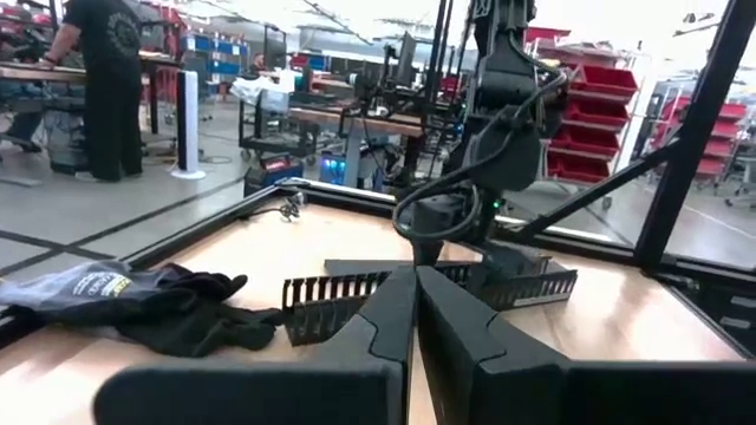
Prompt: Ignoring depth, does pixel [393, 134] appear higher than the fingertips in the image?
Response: yes

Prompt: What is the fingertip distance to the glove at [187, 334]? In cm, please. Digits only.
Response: 30.7

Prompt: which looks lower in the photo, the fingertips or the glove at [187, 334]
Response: the glove at [187, 334]

